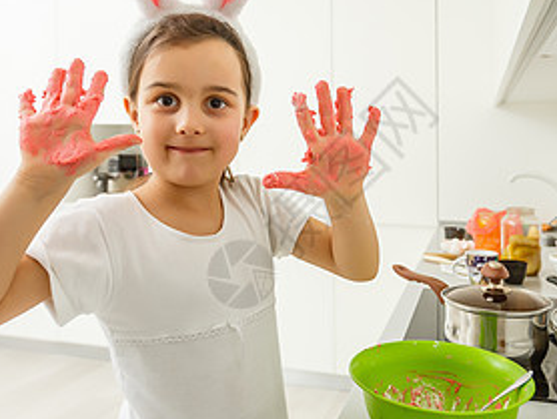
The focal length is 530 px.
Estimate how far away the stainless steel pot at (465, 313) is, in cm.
80.4
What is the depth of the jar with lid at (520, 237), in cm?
152.1
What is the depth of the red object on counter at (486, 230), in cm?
180.2
